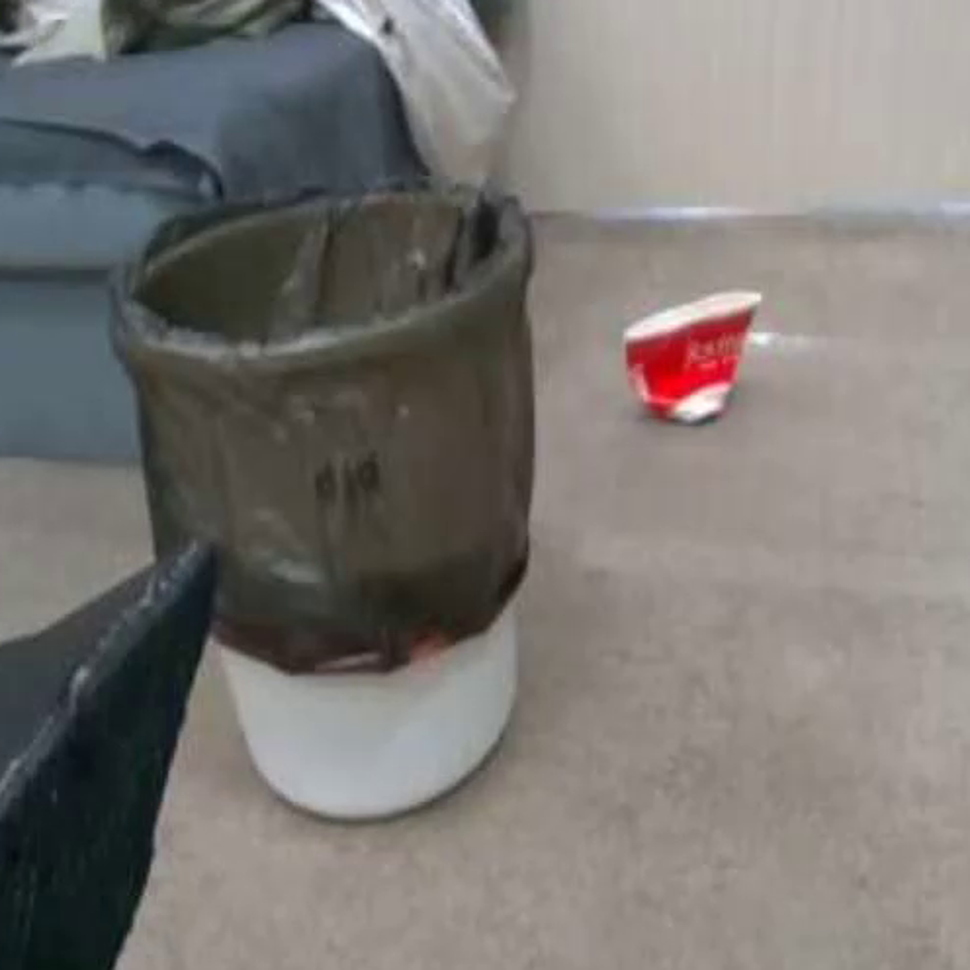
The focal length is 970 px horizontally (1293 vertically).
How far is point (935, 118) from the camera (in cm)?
136.6
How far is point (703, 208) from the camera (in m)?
1.490
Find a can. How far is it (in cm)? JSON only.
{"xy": [349, 511], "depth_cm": 50.3}
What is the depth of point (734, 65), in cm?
140.7
